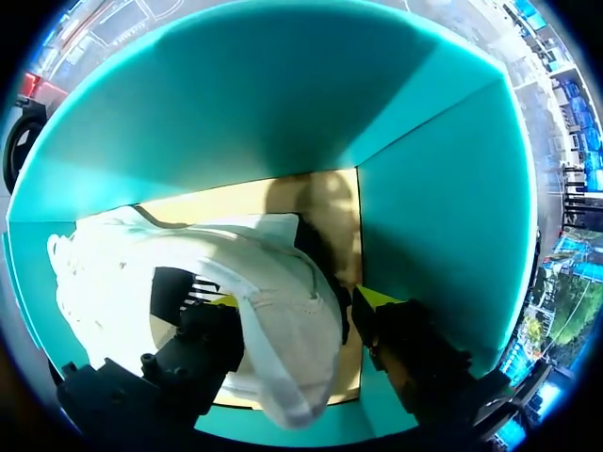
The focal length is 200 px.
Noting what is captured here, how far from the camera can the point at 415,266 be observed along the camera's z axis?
8.5cm

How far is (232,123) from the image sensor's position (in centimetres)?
5.5

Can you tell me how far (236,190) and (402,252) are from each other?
124mm

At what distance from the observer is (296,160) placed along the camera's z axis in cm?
11.0

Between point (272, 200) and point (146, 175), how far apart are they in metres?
0.093

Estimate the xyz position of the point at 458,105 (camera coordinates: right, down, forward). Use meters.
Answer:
(0.050, -0.036, 0.043)

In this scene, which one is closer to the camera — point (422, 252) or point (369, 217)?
point (422, 252)

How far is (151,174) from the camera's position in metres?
0.080

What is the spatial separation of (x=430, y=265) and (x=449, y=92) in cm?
6.8

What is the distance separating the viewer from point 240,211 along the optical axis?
0.492 feet

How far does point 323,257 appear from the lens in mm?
158

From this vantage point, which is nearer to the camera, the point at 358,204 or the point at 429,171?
the point at 429,171

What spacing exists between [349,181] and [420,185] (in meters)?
0.081

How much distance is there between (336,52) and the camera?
1.14 inches

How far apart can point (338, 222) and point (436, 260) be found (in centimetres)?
9.4

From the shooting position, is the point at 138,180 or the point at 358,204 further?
the point at 358,204

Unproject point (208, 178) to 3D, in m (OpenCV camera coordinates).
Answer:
(-0.061, -0.024, 0.114)

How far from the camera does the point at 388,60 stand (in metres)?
0.031

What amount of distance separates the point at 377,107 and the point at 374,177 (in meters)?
0.073

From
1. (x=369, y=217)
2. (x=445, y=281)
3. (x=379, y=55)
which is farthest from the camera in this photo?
(x=369, y=217)

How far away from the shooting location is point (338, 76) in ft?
0.124

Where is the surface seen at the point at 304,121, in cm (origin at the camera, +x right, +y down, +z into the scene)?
(0.0, -3.2, 6.2)

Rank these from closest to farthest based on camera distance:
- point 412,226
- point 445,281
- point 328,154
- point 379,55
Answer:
point 379,55
point 445,281
point 412,226
point 328,154
